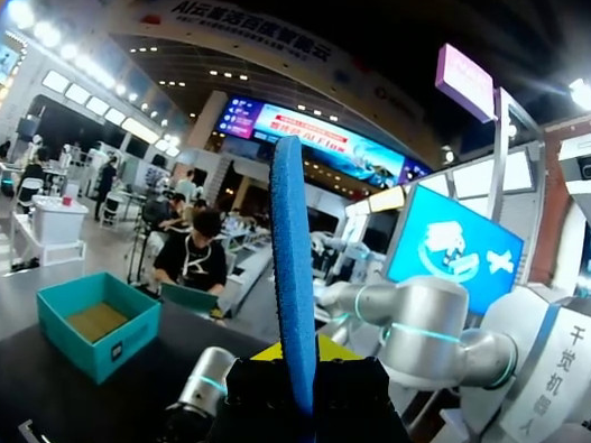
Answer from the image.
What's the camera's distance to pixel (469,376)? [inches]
Roughly 10.2 in from the viewpoint.

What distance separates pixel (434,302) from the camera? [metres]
That's 0.281 m.

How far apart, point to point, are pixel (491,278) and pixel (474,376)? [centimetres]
Roughly 146.2 cm.

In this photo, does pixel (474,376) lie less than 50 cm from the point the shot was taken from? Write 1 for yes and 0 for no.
1

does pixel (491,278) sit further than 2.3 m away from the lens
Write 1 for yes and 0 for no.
0

